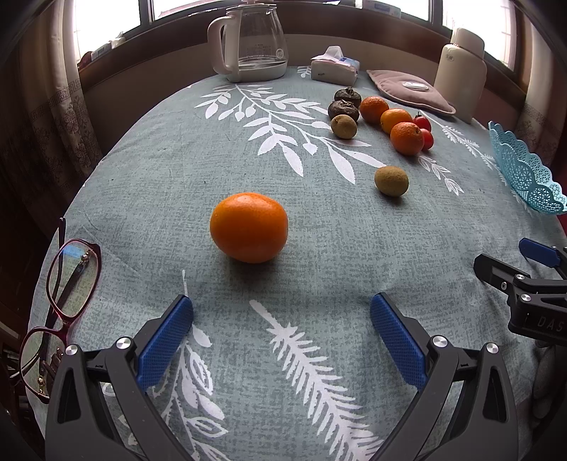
Input: hey which is further back, the yellow-brown fruit @ (390,179) or the oval orange citrus @ (248,223)
Reply in plain English.
Output: Out of the yellow-brown fruit @ (390,179) and the oval orange citrus @ (248,223), the one further from the camera is the yellow-brown fruit.
Input: Is the breadth of the oval orange citrus @ (248,223) smaller than 30 mm?
Output: no
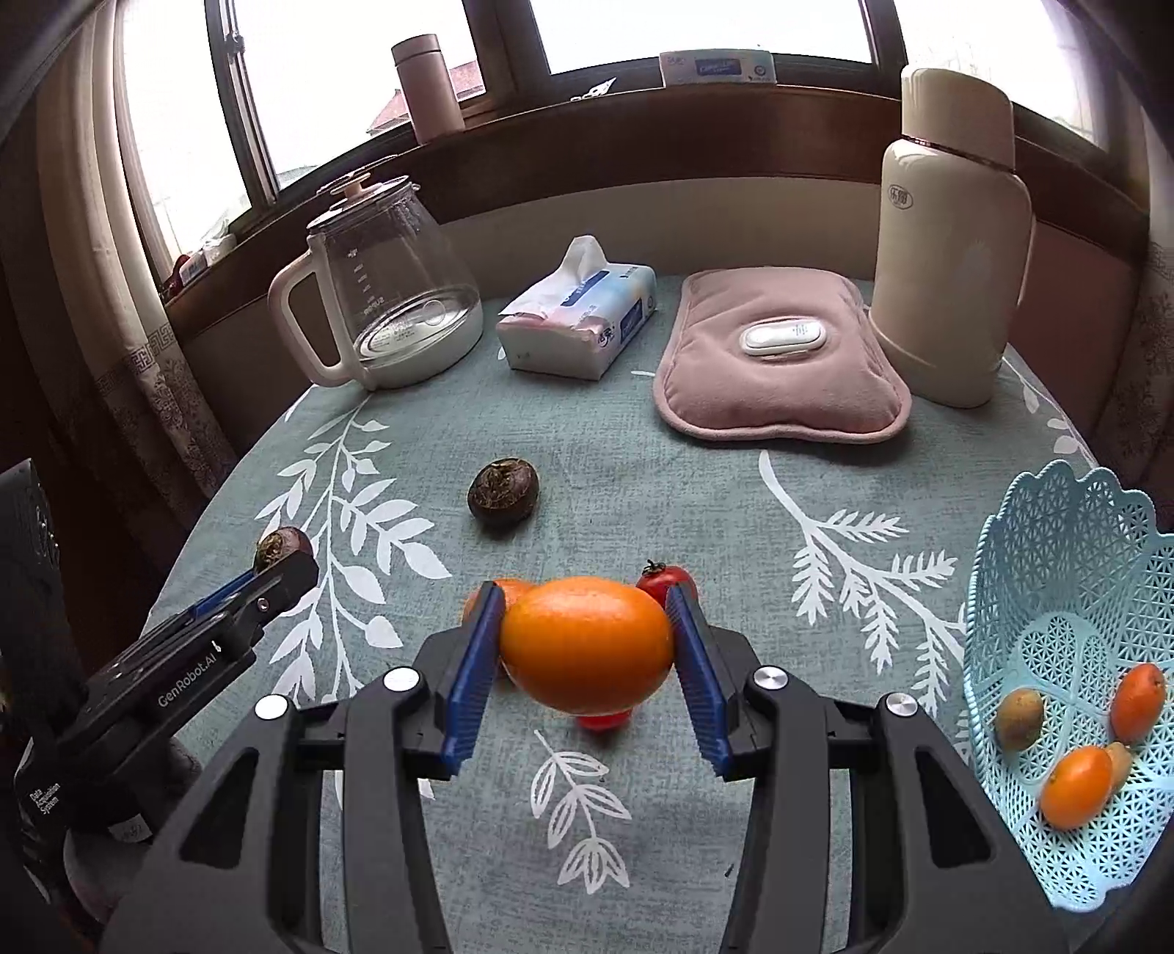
Input: Is the breadth of the dark wrinkled fruit @ (503,494) smaller than 80 mm?
Output: yes
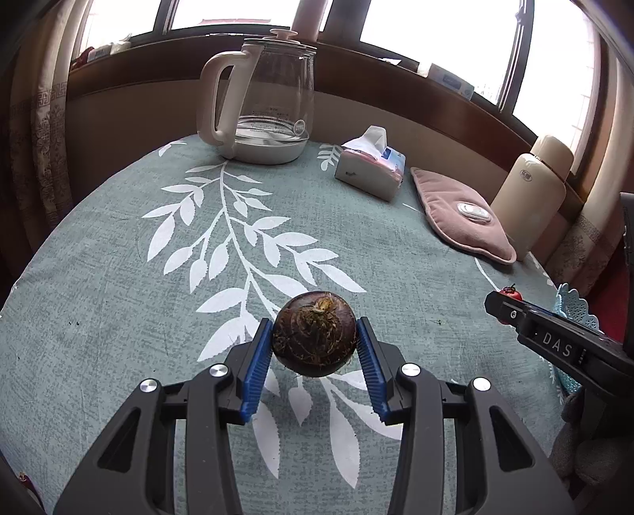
Input: Is the breadth of the dark purple-brown round fruit smaller than 20 mm?
Output: no
